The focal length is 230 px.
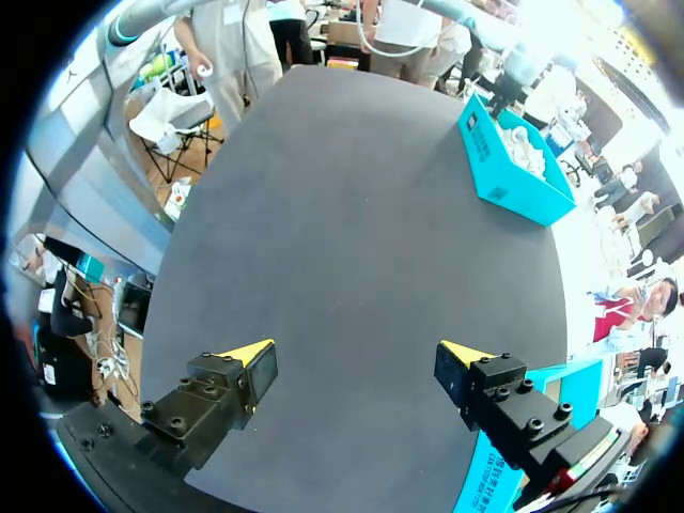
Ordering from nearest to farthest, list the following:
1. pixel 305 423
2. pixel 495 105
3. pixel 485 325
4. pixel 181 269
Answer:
1. pixel 305 423
2. pixel 181 269
3. pixel 485 325
4. pixel 495 105

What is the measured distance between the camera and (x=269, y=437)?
0.820 feet

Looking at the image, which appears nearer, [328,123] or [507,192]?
[507,192]

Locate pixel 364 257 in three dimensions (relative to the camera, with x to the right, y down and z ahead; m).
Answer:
(0.012, -0.010, 0.379)

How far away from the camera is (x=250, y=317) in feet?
1.029

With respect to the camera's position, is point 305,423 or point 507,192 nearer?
point 305,423

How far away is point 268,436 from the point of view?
0.250m

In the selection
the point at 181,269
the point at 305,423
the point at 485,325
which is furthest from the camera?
the point at 485,325

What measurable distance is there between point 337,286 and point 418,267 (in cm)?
14.7

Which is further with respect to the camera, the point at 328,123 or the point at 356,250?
the point at 328,123

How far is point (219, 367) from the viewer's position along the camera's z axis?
0.066 m

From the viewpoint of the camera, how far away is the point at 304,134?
0.469 meters

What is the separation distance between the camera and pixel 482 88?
177.3 centimetres

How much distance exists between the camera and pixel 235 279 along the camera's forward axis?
33.0 centimetres

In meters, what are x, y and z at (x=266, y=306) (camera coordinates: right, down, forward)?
(-0.141, 0.067, 0.325)

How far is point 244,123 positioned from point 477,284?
0.686 metres

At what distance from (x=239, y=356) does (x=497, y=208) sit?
60.0cm

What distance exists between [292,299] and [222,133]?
183.8 cm

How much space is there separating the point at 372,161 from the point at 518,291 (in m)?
0.440

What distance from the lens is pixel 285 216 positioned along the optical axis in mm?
384

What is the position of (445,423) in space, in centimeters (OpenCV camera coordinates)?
(15.1, 27.8, 29.4)

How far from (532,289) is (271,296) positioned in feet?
1.844

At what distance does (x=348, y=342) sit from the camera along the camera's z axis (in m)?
0.326
